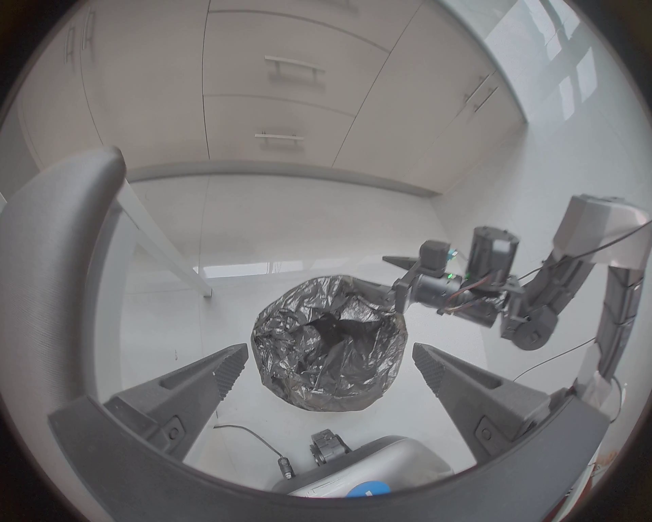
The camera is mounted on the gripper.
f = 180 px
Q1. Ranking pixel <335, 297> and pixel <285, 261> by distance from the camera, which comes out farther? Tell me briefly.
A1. Pixel <285, 261>.

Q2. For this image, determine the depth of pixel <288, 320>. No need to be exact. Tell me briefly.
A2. 10 in or so.

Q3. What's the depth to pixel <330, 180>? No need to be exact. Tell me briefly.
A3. 31 in or so.

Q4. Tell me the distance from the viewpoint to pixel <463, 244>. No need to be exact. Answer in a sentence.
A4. I'd say 34 in.

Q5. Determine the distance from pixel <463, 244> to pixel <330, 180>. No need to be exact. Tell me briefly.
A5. Estimated: 33 in.

